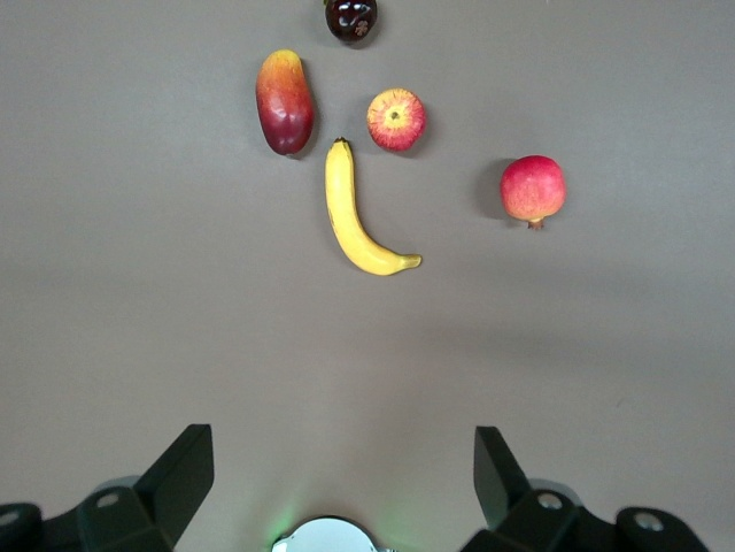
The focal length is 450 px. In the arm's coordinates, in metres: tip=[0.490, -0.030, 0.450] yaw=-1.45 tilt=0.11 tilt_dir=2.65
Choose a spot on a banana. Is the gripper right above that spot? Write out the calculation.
Banana: pixel (371, 258)
Spot straight below the gripper: (383, 271)
Error right in the picture ≈ -0.015 m
Error up in the picture ≈ 0.018 m
Picture right, in the arm's axes = (cos(yaw), sin(yaw)) = (cos(-1.45), sin(-1.45)) = (0.121, -0.993)
Picture up, in the arm's axes = (-sin(yaw), cos(yaw)) = (0.993, 0.121)
Move = error right · picture right + error up · picture up = -0.015 · (0.121, -0.993) + 0.018 · (0.993, 0.121) = (0.016, 0.017) m
Goal = tip + move = (0.490, -0.030) + (0.016, 0.017) = (0.506, -0.013) m
Length of the move = √(0.016² + 0.017²) = 0.023 m
Lined up (within 0.02 m)? 0.023 ≥ 0.02, so no
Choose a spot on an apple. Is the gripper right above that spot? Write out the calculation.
Apple: pixel (396, 114)
Spot straight below the gripper: (383, 271)
Error right in the picture ≈ 0.019 m
Error up in the picture ≈ 0.188 m
Picture right, in the arm's axes = (cos(yaw), sin(yaw)) = (cos(-1.45), sin(-1.45)) = (0.121, -0.993)
Picture up, in the arm's axes = (-sin(yaw), cos(yaw)) = (0.993, 0.121)
Move = error right · picture right + error up · picture up = 0.019 · (0.121, -0.993) + 0.188 · (0.993, 0.121) = (0.189, 0.004) m
Goal = tip + move = (0.490, -0.030) + (0.189, 0.004) = (0.679, -0.026) m
Length of the move = √(0.189² + 0.004²) = 0.189 m
Lined up (within 0.02 m)? 0.189 ≥ 0.02, so no
